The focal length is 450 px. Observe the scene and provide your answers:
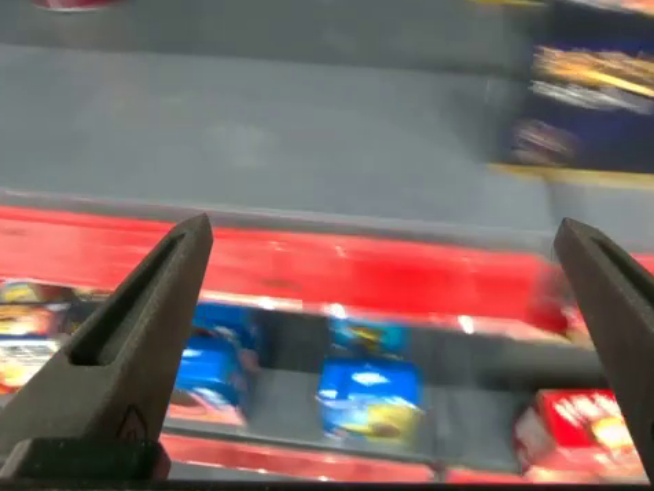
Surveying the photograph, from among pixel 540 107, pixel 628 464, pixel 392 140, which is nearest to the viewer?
pixel 540 107

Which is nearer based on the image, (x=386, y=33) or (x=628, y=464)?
(x=386, y=33)

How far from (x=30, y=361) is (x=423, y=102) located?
0.468 meters

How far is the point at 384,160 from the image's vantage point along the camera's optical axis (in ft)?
0.795

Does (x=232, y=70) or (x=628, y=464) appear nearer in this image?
(x=232, y=70)

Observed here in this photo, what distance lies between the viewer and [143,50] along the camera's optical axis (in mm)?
317

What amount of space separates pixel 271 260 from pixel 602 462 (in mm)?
417

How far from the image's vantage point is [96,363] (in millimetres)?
82

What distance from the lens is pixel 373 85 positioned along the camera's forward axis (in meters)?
0.283

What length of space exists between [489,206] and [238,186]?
12.8 cm

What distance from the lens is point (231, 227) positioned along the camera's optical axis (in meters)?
0.227

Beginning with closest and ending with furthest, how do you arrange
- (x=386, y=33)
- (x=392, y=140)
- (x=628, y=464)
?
1. (x=392, y=140)
2. (x=386, y=33)
3. (x=628, y=464)

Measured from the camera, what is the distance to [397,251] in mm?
215

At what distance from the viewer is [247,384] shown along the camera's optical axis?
1.754ft

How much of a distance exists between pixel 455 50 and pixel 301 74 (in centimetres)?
10.7

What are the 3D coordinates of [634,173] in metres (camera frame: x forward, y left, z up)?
(0.219, -0.157, 0.037)

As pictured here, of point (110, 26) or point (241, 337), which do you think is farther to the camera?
point (241, 337)

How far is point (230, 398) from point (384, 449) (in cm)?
18.3

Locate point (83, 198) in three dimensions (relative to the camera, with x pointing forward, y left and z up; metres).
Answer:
(0.234, 0.123, 0.024)

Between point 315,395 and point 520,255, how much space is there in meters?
0.392

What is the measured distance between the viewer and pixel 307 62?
11.83 inches

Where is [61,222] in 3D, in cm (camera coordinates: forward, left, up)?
(23.2, 13.3, 1.2)

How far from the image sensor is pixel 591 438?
41.2 cm
